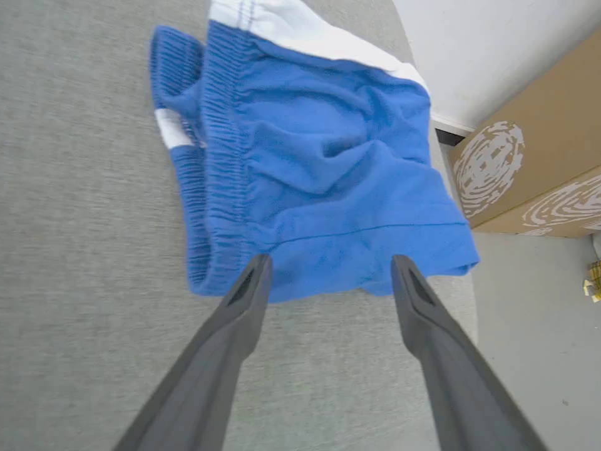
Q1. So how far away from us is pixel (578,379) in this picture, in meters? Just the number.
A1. 0.69

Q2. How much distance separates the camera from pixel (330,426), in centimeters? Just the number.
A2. 16

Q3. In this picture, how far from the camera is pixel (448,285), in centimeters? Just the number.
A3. 21

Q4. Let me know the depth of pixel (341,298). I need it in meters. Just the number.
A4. 0.18

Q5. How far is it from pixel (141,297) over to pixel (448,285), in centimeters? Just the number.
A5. 19

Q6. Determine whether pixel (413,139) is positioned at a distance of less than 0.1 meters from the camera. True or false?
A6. false

